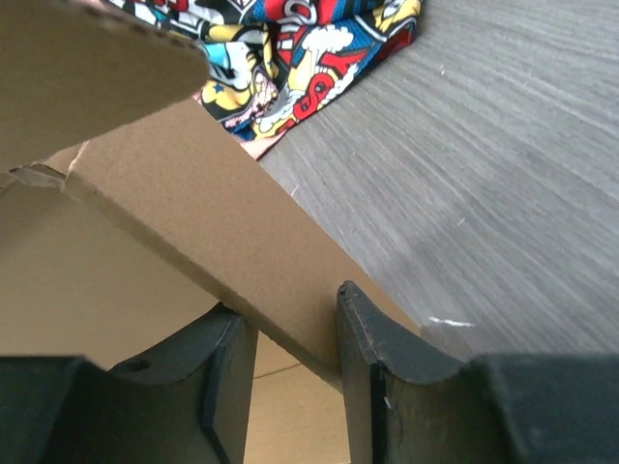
Q: State how much farther from the camera the surface at (485, 72) is than the surface at (217, 252). [m] Tell me briefly.
A: By about 0.148 m.
Q: How far is the surface at (84, 404) from where the picture was taken, in m? Tell me briefly.
A: 0.039 m or so.
Q: the depth at the surface at (84, 191), in m? Tell me briefly.
A: I'd estimate 0.098 m.
Q: Depth reading at the surface at (584, 43), in m? Tell me briefly.
A: About 0.223 m from the camera.
Q: How far does the surface at (474, 155) lie from the point of view of this shot, in m? Tell me briefly.
A: I'd say 0.243 m.
Q: At what distance from the camera does the surface at (397, 196) appear, in m? Tell me briefly.
A: Close to 0.271 m.
Q: How far do you reckon the surface at (474, 155) is from the surface at (84, 404), in m? Tell me briefly.
A: Around 0.242 m, point to point.
Q: Judging from the image, how far is the surface at (397, 196) from the surface at (217, 252), in m? Tell me briefly.
A: Roughly 0.179 m in a straight line.
